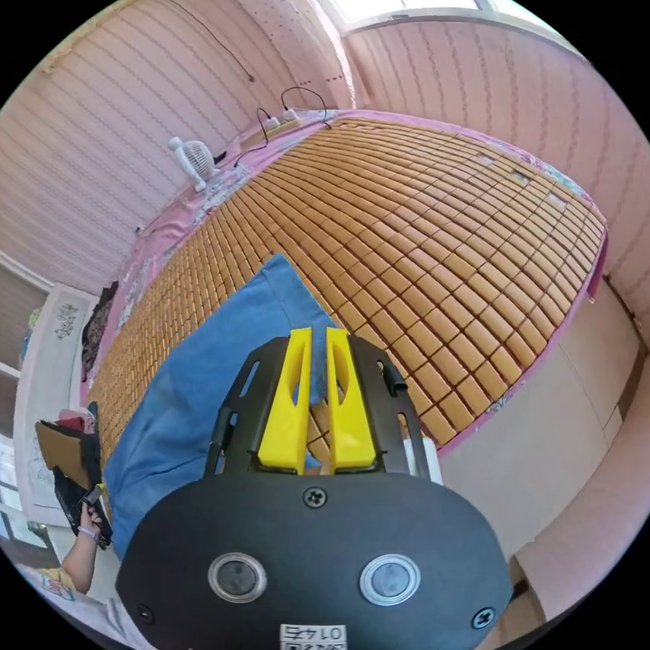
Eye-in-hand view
Which is farther from the spot the photo was taken from, the spot at (187, 253) or the spot at (313, 215)?
A. the spot at (187, 253)
B. the spot at (313, 215)
-> A.
I'd like the distance from the camera to the spot at (233, 508).
A. 9.3 centimeters
B. 3.8 centimeters
C. 5.9 centimeters
D. 14.7 centimeters
-> B.
How far from the camera would you say the spot at (211, 187) is?
A. 84.2 centimeters
B. 39.6 centimeters
-> A.
